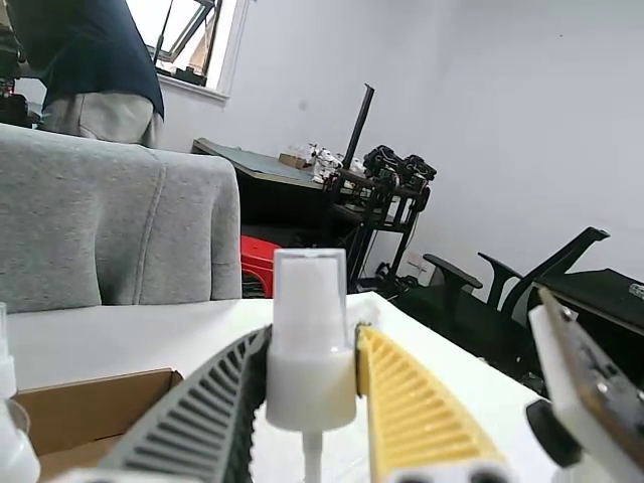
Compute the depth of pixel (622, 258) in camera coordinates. Approximately 65.9 in.
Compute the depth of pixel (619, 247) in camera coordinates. Approximately 66.3 in.
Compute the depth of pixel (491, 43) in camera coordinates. Approximately 82.4 in.
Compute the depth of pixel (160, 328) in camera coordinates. Approximately 19.5 in.
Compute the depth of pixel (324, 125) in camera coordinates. Approximately 87.0 in.
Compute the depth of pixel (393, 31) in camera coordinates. Approximately 88.4 in.
